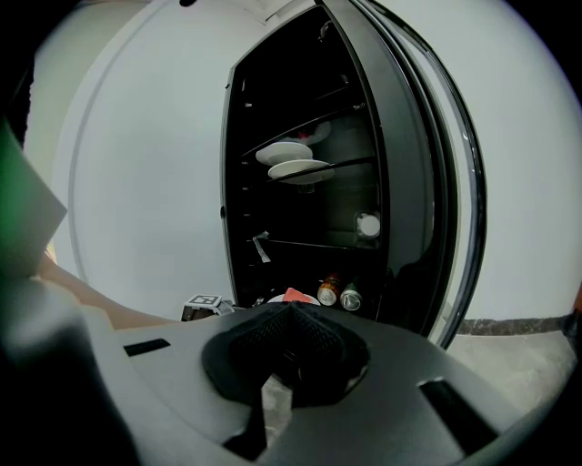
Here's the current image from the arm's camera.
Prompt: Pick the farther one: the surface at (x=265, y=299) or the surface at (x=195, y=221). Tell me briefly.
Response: I think the surface at (x=195, y=221).

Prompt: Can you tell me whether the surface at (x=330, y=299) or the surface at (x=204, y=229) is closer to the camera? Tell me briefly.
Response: The surface at (x=330, y=299) is nearer.

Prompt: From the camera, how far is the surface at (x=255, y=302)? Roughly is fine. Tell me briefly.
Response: Depth: 383 mm.

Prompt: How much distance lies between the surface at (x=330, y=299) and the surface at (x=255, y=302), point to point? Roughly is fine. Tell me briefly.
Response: I'd say 222 mm.

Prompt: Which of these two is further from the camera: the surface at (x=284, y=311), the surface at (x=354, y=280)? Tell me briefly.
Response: Farther: the surface at (x=354, y=280)

